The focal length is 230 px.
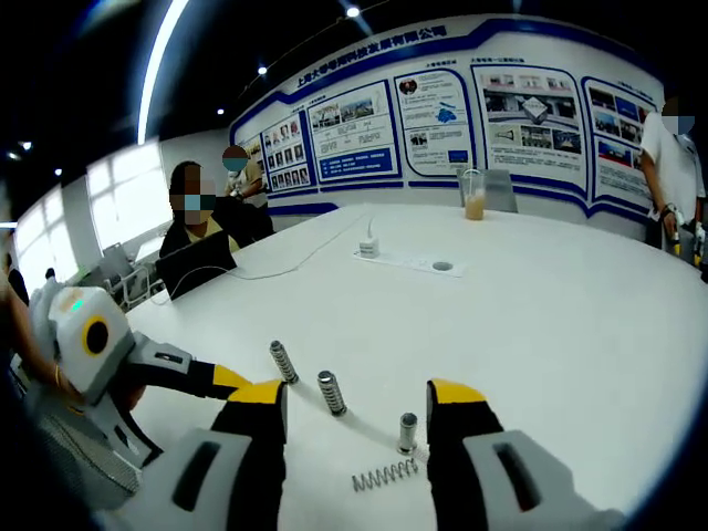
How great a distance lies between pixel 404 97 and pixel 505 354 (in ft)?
7.60

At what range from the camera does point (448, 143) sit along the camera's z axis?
1.73m

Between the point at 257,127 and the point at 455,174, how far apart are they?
127.94 inches

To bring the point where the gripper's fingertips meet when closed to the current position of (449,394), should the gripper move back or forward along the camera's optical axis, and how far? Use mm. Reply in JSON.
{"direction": "back", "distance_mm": 47}

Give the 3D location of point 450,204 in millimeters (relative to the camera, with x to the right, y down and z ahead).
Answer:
(879, -660, 2023)

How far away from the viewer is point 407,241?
1.942 ft

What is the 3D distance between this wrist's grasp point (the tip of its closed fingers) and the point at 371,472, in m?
0.09

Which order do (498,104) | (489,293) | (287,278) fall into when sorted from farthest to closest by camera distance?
1. (498,104)
2. (287,278)
3. (489,293)

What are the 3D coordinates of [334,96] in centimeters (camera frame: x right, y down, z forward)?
(-27.1, -202.2, 209.3)

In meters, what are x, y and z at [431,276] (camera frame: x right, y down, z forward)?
(0.136, 0.005, 0.416)

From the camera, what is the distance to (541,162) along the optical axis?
1291 millimetres

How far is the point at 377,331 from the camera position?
0.30 metres

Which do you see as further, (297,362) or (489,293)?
(489,293)

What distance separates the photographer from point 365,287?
41.4 cm

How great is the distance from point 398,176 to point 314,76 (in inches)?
68.23

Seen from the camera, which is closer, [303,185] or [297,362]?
[297,362]

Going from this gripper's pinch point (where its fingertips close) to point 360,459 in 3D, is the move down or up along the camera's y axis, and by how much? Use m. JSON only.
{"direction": "down", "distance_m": 0.095}

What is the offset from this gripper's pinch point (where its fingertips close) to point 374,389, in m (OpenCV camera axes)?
(0.013, 0.058, 0.092)

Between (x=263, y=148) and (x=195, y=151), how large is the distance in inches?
69.73

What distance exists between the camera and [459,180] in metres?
1.31

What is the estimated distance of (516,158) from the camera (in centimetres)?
142.6

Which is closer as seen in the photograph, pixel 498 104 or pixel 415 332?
pixel 415 332

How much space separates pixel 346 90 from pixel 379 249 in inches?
95.19

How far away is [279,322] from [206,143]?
5.11 m

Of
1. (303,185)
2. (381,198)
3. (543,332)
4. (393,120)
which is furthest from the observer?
(303,185)

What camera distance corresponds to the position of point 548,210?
4.744ft

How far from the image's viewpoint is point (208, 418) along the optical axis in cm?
18.4
